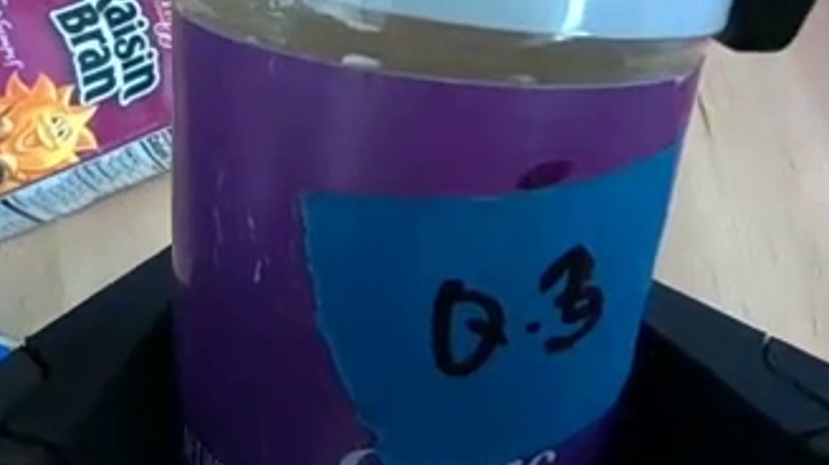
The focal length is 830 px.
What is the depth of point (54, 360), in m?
0.071
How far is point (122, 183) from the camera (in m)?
0.285
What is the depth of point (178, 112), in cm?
6.7
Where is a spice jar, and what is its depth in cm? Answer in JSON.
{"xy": [428, 274], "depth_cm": 5.8}
